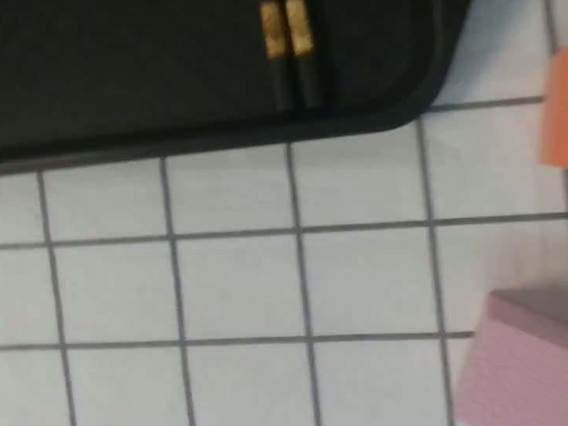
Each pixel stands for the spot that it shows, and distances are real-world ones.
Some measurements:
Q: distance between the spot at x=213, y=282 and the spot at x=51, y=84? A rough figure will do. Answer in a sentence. The 3D distance between the spot at x=213, y=282 and the spot at x=51, y=84 comes to 10cm.
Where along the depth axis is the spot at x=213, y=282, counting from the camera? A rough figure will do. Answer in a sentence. In this image, the depth of the spot at x=213, y=282 is roughly 28cm.
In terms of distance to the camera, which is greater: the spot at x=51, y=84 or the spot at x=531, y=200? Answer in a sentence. Of the spot at x=51, y=84 and the spot at x=531, y=200, the more distant from the viewpoint is the spot at x=51, y=84.
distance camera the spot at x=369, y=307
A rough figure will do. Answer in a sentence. Along the camera's viewing axis, the spot at x=369, y=307 is 26cm out.
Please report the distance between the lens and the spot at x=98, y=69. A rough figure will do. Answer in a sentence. Along the camera's viewing axis, the spot at x=98, y=69 is 28cm out.
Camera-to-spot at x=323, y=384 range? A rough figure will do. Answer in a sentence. The image puts the spot at x=323, y=384 at a depth of 27cm.
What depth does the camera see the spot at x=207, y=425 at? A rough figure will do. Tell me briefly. The depth at the spot at x=207, y=425 is 28cm.
